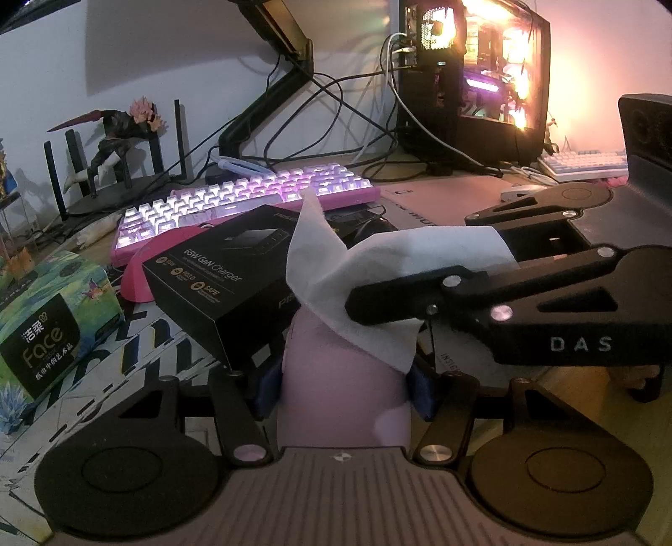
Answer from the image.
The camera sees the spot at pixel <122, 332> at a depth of 18.5 centimetres.
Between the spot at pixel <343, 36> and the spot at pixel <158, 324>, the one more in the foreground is the spot at pixel <158, 324>.
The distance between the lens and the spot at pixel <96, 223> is 32.1 centimetres.
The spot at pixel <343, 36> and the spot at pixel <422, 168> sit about 34.8 centimetres from each other.
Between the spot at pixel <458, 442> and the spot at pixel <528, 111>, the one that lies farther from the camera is the spot at pixel <528, 111>.
